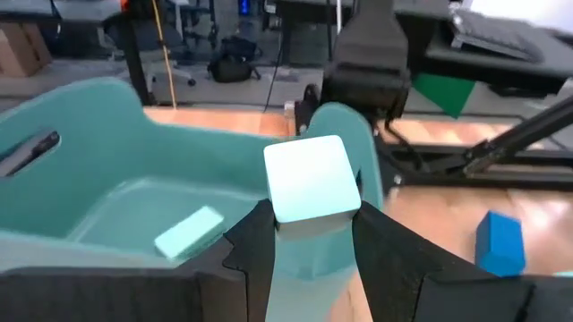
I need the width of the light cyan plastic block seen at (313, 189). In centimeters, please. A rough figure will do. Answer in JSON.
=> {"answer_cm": 3}
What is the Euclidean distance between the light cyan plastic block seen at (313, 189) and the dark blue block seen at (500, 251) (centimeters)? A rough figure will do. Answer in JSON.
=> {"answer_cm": 25}
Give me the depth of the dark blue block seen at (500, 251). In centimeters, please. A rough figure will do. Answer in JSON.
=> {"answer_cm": 26}
